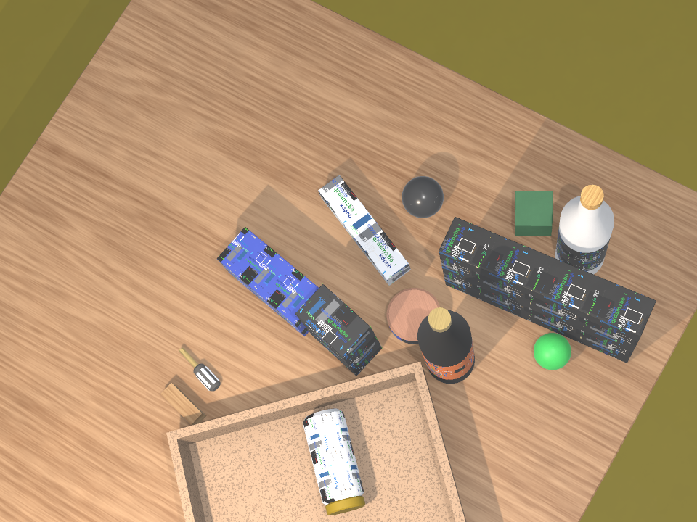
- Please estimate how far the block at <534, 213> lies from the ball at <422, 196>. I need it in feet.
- ~0.6 feet
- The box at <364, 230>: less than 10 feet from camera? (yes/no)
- yes
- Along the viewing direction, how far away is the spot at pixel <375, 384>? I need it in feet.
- ~6.0 feet
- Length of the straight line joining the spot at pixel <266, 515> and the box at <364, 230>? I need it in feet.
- ~1.5 feet
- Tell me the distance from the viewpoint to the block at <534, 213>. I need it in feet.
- ~6.1 feet
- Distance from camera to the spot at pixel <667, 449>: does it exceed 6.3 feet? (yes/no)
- yes
